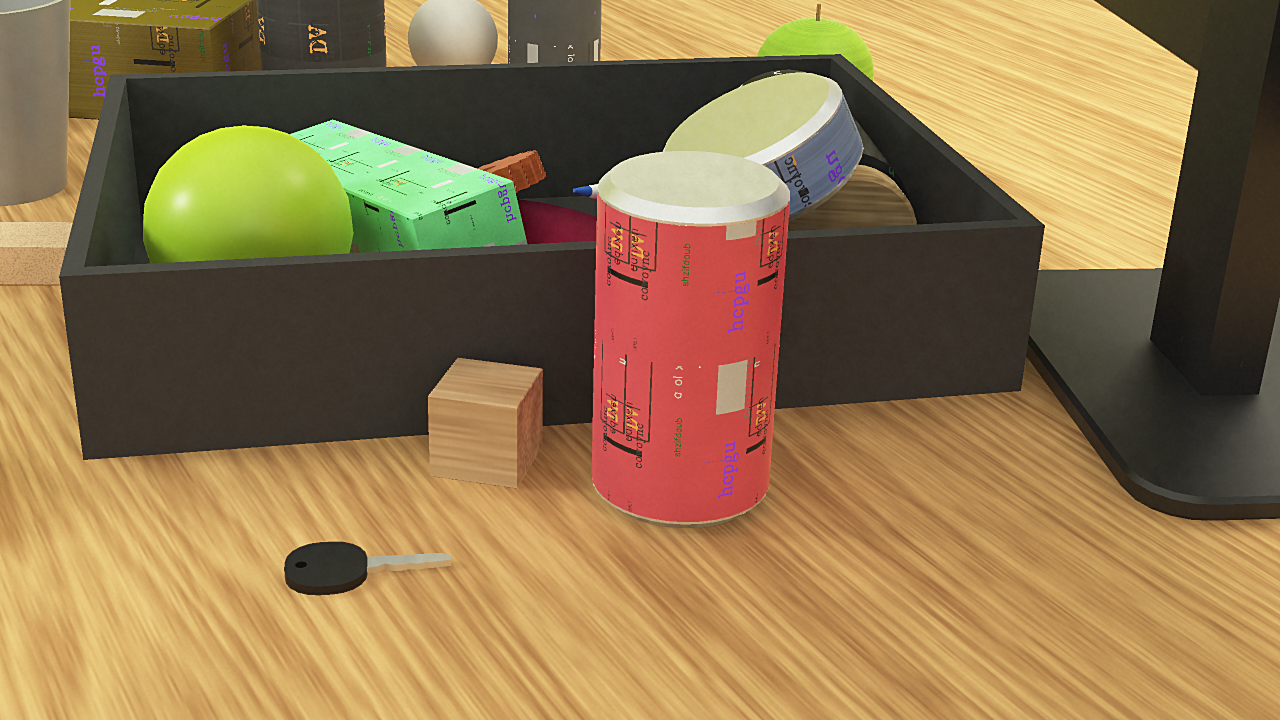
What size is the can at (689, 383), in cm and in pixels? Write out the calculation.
True size ≈ 13.3 cm
Endpoints: (686, 527), (694, 151)
Size in the image = sqrt((694 - 686)^2 + (527 - 151)^2) = 376 px
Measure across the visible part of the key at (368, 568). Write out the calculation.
True size ≈ 4.7 cm
Endpoints: (284, 568), (425, 568)
Size in the image = 425 - 284 = 141 px
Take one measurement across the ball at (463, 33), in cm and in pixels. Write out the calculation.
True size ≈ 5.6 cm
Endpoints: (408, 33), (496, 33)
Size in the image = 496 - 408 = 88 px
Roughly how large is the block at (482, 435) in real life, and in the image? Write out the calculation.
True size ≈ 4.6 cm
Endpoints: (477, 482), (492, 362)
Size in the image = sqrt((492 - 477)^2 + (482 - 362)^2) = 121 px
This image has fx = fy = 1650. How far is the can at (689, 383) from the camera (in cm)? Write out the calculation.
Distance = focal length * true size / size in the image = 1650 * 13.3 / 376 = 58.4 cm
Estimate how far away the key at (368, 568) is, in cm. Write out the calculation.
Distance = focal length * true size / size in the image = 1650 * 4.7 / 141 = 55.0 cm
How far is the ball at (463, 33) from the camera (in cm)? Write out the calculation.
Distance = focal length * true size / size in the image = 1650 * 5.6 / 88 = 105.0 cm
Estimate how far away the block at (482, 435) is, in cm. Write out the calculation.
Distance = focal length * true size / size in the image = 1650 * 4.6 / 121 = 62.7 cm
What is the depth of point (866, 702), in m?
0.504
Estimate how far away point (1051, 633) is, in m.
0.540
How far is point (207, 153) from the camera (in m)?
0.651
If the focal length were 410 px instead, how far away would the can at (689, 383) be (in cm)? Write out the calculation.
Distance = focal length * true size / size in the image = 410 * 13.3 / 376 = 14.5 cm
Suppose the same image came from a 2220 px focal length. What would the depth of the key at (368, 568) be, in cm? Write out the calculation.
Distance = focal length * true size / size in the image = 2220 * 4.7 / 141 = 74.0 cm
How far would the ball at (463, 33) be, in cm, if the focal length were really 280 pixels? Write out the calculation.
Distance = focal length * true size / size in the image = 280 * 5.6 / 88 = 17.8 cm
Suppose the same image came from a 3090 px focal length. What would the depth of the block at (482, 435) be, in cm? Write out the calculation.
Distance = focal length * true size / size in the image = 3090 * 4.6 / 121 = 117.5 cm
